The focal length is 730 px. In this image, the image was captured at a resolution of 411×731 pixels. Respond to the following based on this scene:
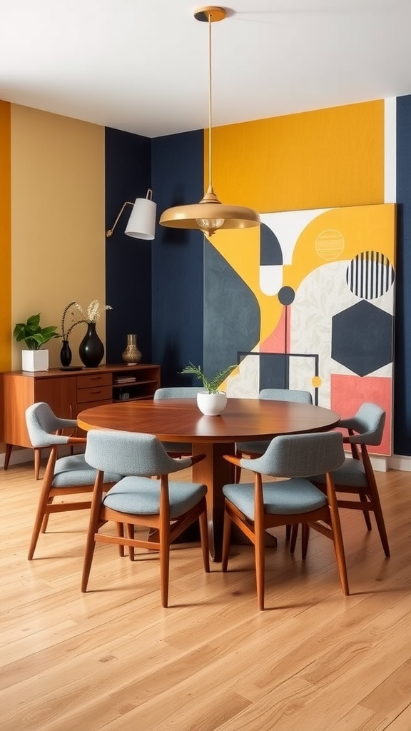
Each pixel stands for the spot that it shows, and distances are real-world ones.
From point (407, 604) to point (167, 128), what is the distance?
194 inches

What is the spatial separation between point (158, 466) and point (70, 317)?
11.8 feet

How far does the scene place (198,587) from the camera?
3359 millimetres

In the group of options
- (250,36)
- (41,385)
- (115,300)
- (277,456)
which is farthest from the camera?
(115,300)

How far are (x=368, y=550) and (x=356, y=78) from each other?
130 inches

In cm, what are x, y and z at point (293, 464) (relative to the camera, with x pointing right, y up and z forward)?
(37, -42, 310)

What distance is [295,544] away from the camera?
13.0ft

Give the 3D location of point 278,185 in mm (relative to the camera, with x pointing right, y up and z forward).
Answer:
(624, 1531, 6270)

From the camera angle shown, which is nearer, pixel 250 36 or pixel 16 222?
pixel 250 36

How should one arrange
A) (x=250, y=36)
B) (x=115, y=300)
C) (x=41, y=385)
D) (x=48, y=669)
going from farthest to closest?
(x=115, y=300)
(x=41, y=385)
(x=250, y=36)
(x=48, y=669)

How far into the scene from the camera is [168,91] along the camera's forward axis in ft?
18.2

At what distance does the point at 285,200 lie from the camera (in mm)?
6230

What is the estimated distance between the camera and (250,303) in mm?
6363

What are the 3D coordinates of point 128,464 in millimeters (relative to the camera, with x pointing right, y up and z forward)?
(-326, -416, 3094)

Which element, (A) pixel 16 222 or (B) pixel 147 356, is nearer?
(A) pixel 16 222

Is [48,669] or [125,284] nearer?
[48,669]

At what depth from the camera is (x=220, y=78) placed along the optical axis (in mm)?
5234

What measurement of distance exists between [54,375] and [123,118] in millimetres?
2385

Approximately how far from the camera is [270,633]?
2883mm

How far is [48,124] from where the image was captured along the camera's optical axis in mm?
6141

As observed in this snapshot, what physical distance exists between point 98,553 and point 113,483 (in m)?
0.44

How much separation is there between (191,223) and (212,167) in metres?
2.97

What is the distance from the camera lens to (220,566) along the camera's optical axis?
3629 millimetres
